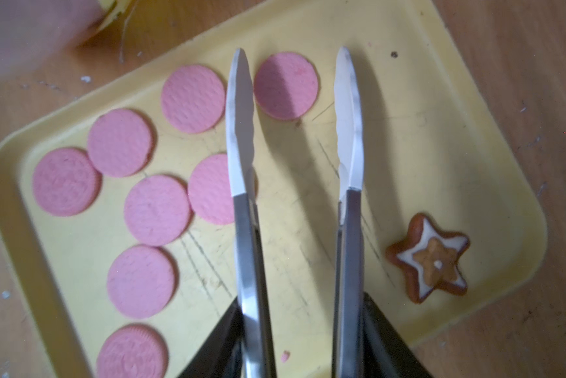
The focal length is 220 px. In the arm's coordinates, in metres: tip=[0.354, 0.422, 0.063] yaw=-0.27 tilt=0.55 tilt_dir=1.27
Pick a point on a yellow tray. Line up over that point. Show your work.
Yellow tray: at (441, 164)
Going straight down, the gripper lands at: (296, 269)
Gap right in the image: about 0.096 m
Gap up in the image: about 0.065 m
Image right, in the arm's axes = (cos(yaw), sin(yaw)) = (cos(-0.27), sin(-0.27)) = (0.964, -0.267)
Image up, in the arm's axes = (-sin(yaw), cos(yaw)) = (0.267, 0.964)
Move = gap right * image right + gap up * image up = 0.096 * (0.964, -0.267) + 0.065 * (0.267, 0.964) = (0.110, 0.037) m
New position = tip + move = (0.354, 0.422) + (0.110, 0.037) = (0.464, 0.459) m
Distance to move = sqrt(0.110^2 + 0.037^2) = 0.116 m
Lined up before the move (within 0.02 m)? 0.116 >= 0.02, so no
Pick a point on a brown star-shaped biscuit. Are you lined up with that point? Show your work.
Brown star-shaped biscuit: at (428, 253)
Going straight down, the gripper lands at: (296, 269)
Gap right in the image: about 0.078 m
Gap up in the image: about 0.013 m
Image right, in the arm's axes = (cos(yaw), sin(yaw)) = (cos(-0.27), sin(-0.27)) = (0.964, -0.267)
Image up, in the arm's axes = (-sin(yaw), cos(yaw)) = (0.267, 0.964)
Move = gap right * image right + gap up * image up = 0.078 * (0.964, -0.267) + 0.013 * (0.267, 0.964) = (0.079, -0.008) m
New position = tip + move = (0.354, 0.422) + (0.079, -0.008) = (0.433, 0.414) m
Distance to move = sqrt(0.079^2 + (-0.008)^2) = 0.079 m
Lined up (within 0.02 m)? 0.079 >= 0.02, so no
